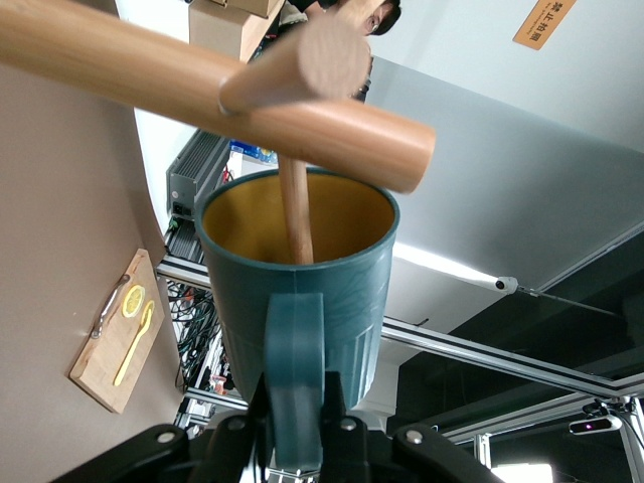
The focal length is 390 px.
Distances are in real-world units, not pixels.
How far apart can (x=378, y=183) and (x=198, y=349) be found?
1.65 meters

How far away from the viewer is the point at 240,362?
156mm

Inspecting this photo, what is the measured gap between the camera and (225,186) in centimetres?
16.4

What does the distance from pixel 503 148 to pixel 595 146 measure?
1.707 ft

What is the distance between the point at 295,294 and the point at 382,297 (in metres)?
0.04

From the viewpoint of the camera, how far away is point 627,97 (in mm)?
2112

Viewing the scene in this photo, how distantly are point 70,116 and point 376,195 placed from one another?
0.39 m

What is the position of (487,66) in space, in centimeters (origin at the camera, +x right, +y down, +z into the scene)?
(89.7, -98.8, 214.0)

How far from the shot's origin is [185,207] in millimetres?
825

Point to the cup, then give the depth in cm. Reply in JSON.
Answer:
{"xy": [302, 292], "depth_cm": 12.5}

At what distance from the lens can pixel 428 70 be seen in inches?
87.40

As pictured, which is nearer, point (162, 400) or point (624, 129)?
point (162, 400)

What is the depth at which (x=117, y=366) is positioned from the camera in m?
0.72

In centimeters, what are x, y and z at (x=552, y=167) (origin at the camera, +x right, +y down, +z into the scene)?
(149.3, -51.1, 253.7)

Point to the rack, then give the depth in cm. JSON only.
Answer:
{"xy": [200, 86], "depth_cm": 11.7}

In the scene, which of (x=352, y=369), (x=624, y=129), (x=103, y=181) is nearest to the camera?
(x=352, y=369)

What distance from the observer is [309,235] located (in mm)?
164

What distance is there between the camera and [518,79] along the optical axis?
215.8cm
